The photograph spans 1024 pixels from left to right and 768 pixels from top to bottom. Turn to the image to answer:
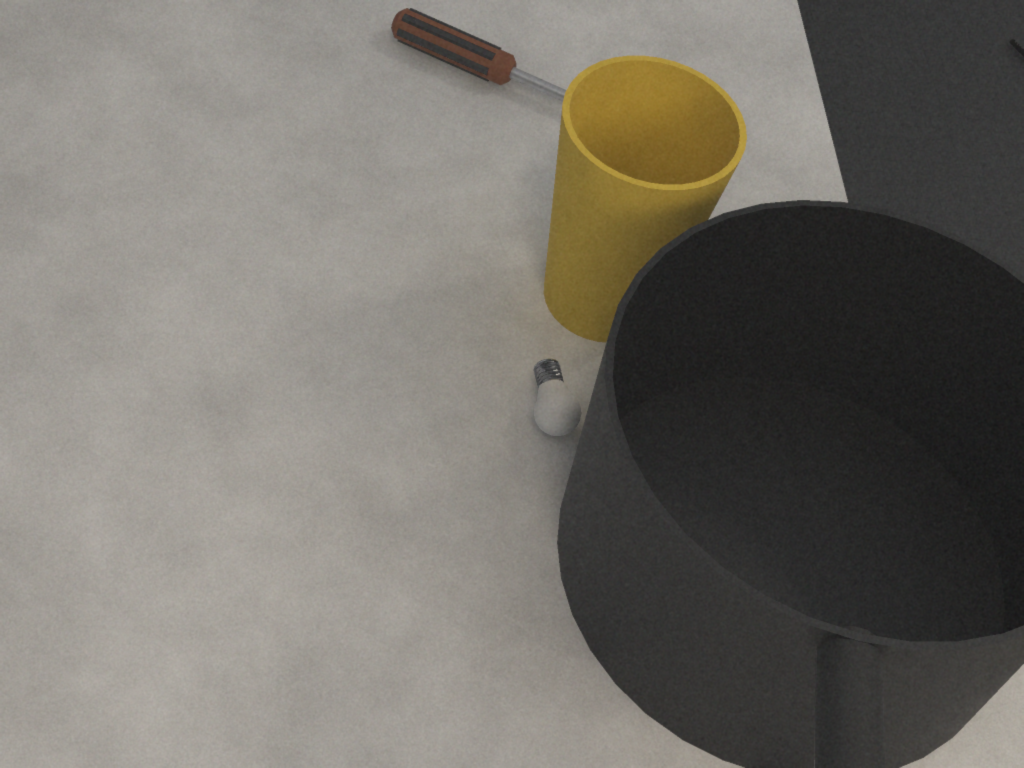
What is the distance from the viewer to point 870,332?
27.99 inches

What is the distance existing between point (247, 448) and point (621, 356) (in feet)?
0.527

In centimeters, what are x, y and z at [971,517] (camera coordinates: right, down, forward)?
(20.0, 5.8, 71.6)

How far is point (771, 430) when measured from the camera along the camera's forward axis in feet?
2.387

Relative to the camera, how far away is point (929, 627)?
0.679 metres

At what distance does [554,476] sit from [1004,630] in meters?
0.197

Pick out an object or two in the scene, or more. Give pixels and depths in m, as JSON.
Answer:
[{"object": "cup", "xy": [616, 210], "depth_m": 0.668}, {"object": "pot", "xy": [807, 484], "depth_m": 0.713}]

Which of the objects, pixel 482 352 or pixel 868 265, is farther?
pixel 482 352

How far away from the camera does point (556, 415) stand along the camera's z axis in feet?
2.291

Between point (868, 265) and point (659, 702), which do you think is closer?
point (659, 702)

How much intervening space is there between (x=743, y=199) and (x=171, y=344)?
0.292 meters

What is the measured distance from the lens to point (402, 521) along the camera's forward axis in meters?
0.676

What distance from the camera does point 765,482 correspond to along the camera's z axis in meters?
0.710

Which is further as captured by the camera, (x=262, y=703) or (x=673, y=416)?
(x=673, y=416)

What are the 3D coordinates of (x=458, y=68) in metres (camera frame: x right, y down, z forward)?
(-0.027, -0.160, 0.838)

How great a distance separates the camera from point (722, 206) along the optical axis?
0.811 m

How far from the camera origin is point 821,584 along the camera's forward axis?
684mm

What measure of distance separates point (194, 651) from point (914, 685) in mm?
266
